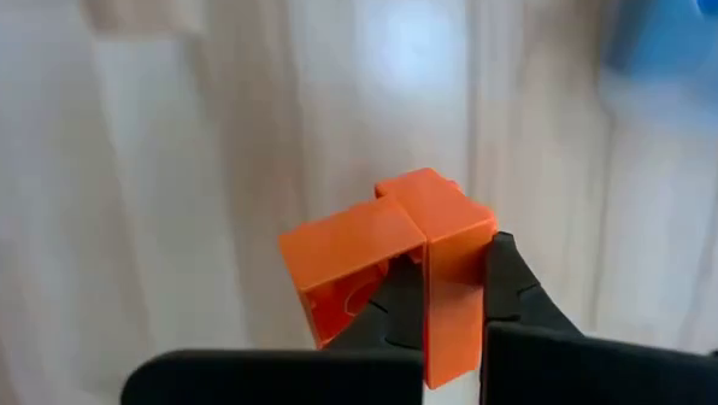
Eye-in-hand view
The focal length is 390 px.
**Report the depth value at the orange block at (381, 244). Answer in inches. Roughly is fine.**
Roughly 4in.

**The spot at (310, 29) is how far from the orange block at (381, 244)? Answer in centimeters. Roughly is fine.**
Roughly 11cm.

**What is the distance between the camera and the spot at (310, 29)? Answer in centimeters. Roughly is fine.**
Roughly 16cm.

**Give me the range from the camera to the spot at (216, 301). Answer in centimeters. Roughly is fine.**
Roughly 19cm.

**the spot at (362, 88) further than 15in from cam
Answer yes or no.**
No.

